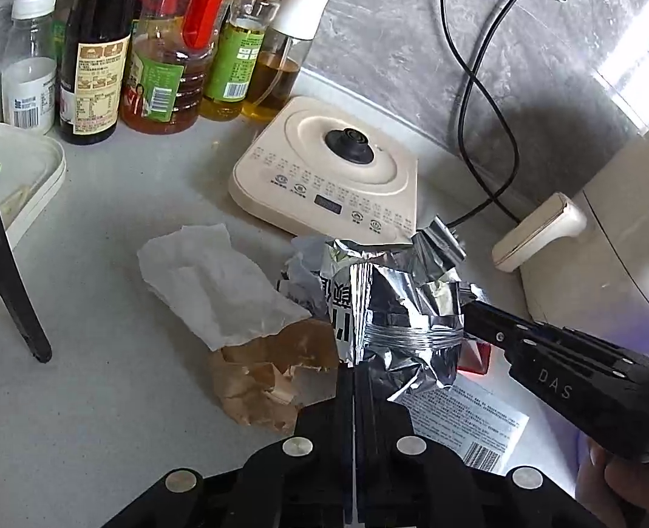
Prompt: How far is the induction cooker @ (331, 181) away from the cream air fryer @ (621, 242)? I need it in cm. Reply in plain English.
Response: The distance from the induction cooker @ (331, 181) to the cream air fryer @ (621, 242) is 29.3 cm.

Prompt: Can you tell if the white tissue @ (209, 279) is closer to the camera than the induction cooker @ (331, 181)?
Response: yep

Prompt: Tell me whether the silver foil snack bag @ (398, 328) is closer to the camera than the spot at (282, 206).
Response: yep

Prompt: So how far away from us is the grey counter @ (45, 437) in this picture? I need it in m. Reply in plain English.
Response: Looking through the camera, the grey counter @ (45, 437) is about 0.144 m away.

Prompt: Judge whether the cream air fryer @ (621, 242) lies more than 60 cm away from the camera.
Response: nope

